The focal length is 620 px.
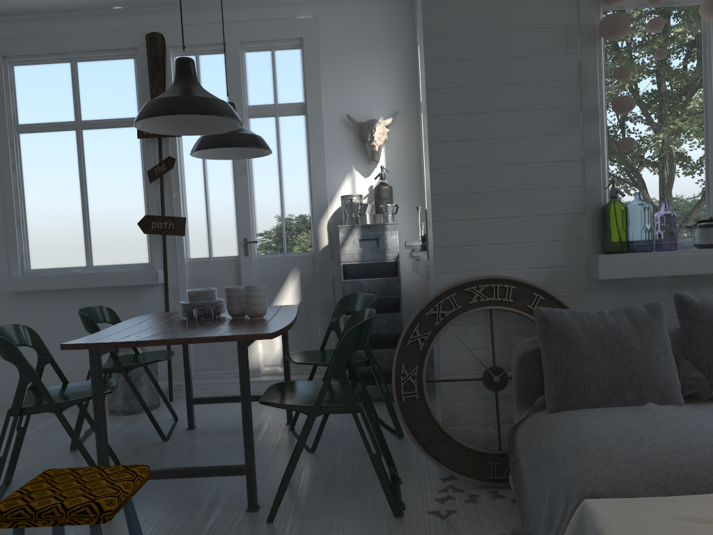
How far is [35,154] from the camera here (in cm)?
594

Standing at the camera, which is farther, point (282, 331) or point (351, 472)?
point (351, 472)

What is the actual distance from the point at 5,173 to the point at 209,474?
4.22 m

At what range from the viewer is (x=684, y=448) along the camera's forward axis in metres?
2.30

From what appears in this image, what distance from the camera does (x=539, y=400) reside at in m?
2.98

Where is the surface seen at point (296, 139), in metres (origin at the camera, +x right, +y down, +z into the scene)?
(-0.57, -1.32, 5.88)

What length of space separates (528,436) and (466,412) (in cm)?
74

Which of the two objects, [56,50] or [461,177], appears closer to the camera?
[461,177]

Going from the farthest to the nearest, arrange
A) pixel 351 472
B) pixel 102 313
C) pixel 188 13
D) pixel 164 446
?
1. pixel 188 13
2. pixel 102 313
3. pixel 164 446
4. pixel 351 472

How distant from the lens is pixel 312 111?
5.79 meters

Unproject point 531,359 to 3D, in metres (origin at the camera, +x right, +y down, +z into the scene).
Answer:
(0.86, 0.40, 3.03)

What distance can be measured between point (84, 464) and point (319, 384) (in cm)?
180

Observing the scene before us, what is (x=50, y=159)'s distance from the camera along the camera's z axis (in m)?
5.94

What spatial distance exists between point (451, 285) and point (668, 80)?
1699mm

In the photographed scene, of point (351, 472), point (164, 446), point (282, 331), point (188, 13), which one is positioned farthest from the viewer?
point (188, 13)

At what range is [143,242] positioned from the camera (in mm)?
5962

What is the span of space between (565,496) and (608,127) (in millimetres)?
2183

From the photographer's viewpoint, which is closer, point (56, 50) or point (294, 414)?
point (294, 414)

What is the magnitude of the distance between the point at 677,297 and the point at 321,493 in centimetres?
213

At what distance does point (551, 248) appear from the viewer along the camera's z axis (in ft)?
11.5

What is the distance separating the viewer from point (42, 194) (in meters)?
5.96

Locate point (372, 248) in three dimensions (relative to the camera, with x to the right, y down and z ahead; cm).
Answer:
(13, -26, 522)

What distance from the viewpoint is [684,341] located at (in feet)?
10.0
